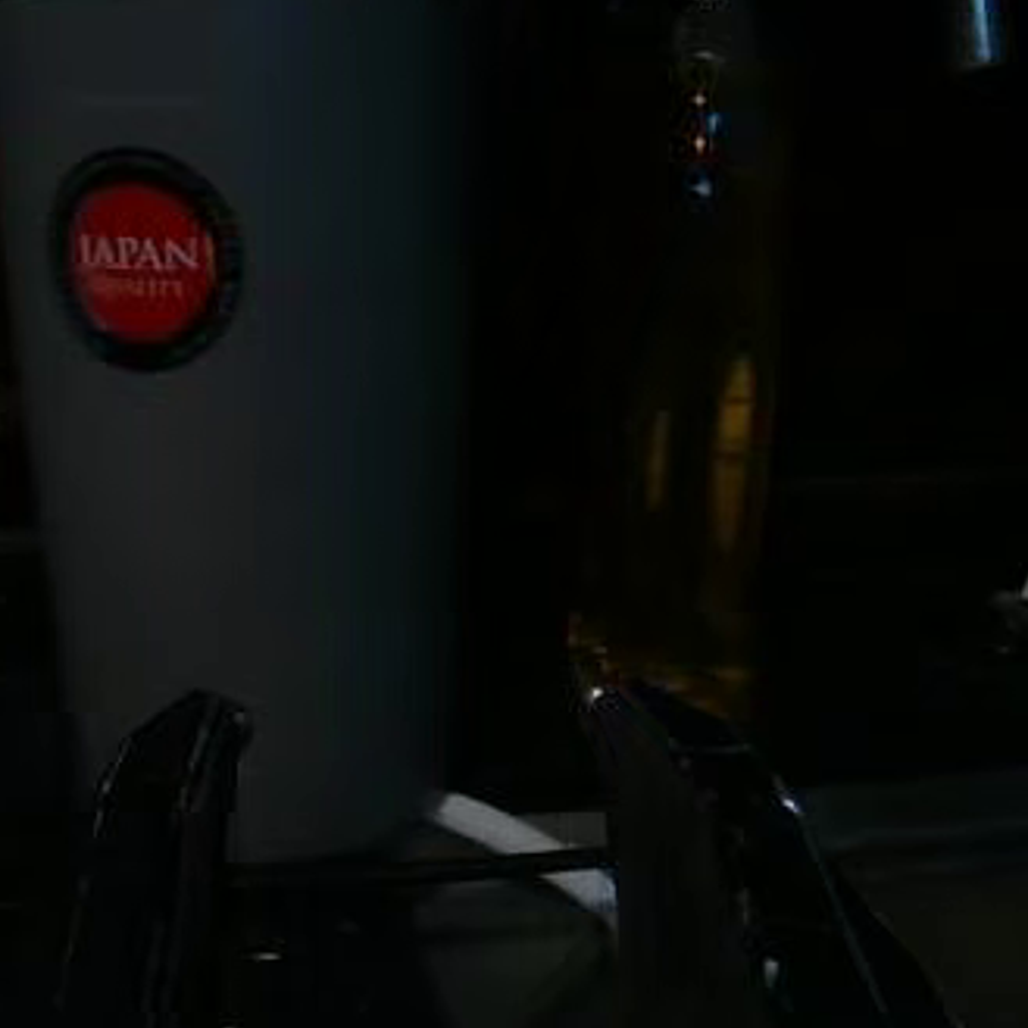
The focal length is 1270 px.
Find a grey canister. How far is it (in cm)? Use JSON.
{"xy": [210, 310], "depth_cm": 28.0}
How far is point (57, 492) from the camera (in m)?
0.323
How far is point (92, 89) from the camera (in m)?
0.269
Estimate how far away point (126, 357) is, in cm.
28.8
